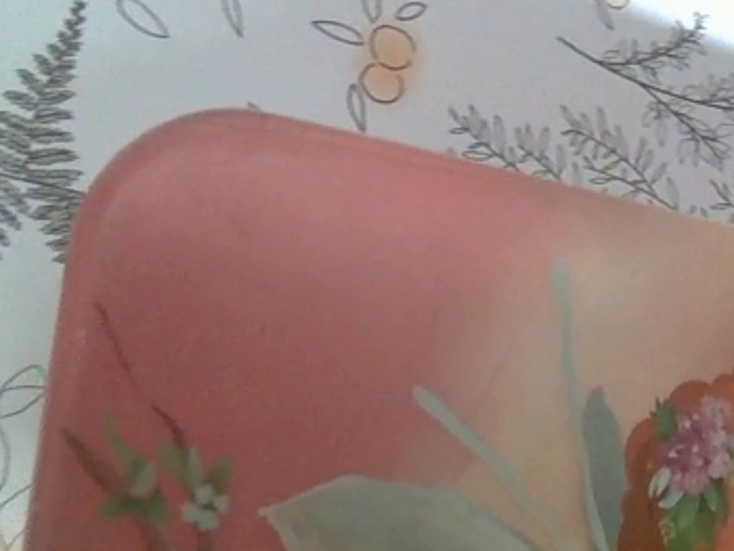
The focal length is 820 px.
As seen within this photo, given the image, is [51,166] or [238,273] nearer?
[238,273]

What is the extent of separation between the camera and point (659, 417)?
0.272 ft

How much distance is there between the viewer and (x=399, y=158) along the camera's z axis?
3.08 inches

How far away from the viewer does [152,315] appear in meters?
0.070

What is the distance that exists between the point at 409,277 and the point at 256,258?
1.4cm

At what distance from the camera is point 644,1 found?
7.54 inches

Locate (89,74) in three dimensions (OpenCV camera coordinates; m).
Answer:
(-0.049, -0.035, 0.150)

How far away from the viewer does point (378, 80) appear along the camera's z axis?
0.551ft

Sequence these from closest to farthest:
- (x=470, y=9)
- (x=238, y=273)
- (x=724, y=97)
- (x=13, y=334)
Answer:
(x=238, y=273)
(x=13, y=334)
(x=470, y=9)
(x=724, y=97)

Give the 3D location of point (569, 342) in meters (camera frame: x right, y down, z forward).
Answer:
(0.020, 0.007, 0.080)

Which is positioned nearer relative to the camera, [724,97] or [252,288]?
[252,288]

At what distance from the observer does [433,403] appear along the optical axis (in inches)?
2.97

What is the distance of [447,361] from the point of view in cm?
7.6

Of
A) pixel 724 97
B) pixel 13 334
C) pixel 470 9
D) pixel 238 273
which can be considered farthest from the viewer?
pixel 724 97

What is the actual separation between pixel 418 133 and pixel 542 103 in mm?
31

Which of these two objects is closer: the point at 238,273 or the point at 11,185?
the point at 238,273

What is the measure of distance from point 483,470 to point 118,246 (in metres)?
0.039

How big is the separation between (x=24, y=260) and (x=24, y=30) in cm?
4.0

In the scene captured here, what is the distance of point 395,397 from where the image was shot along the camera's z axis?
75 millimetres

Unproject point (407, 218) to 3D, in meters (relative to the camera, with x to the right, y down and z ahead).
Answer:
(0.004, -0.005, 0.076)

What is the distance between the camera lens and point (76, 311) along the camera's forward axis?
2.76 inches
